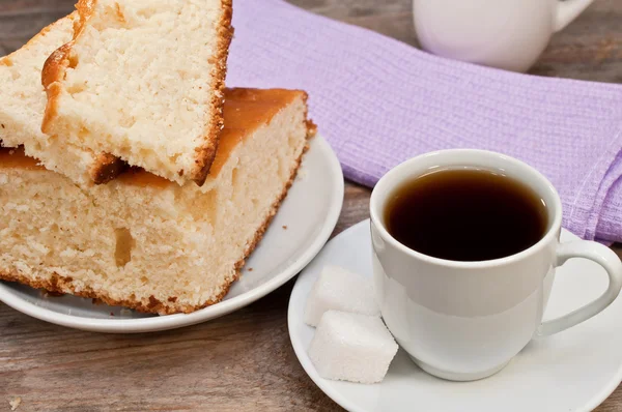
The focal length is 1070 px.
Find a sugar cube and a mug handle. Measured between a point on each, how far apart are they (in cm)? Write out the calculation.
Sugar cube: at (351, 347), depth ≈ 34.1 cm
Mug handle: at (600, 301), depth ≈ 33.8 cm
Difference in the image plane ≈ 8.0 cm
Depth difference = 34.1 - 33.8 = 0.3 cm
Distance = √(difference in the image plane² + depth difference²) = √(8.0² + 0.3²) = 8.0 cm
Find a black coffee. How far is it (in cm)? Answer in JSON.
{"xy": [465, 214], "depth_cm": 34.7}
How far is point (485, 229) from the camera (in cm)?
34.1
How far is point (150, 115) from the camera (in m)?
0.371
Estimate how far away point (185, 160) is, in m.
0.357
